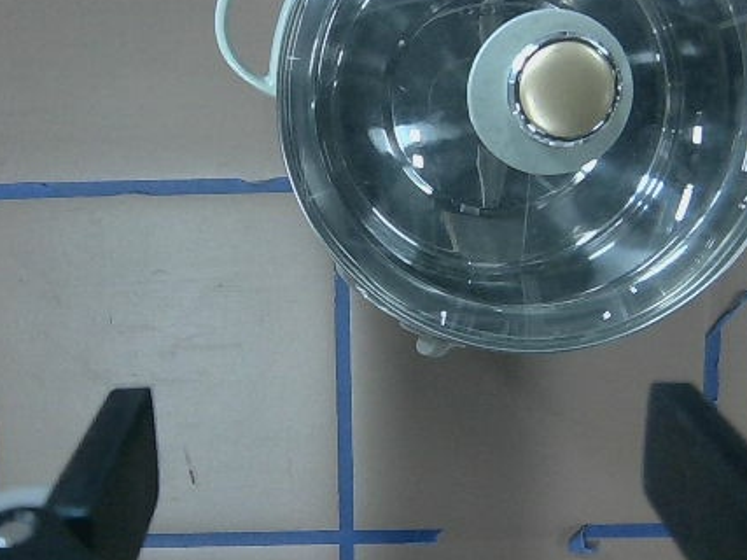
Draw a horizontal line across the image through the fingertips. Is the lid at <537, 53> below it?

no

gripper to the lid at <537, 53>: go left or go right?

right

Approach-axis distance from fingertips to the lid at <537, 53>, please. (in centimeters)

17.7 cm

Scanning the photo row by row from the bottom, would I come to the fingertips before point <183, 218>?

yes

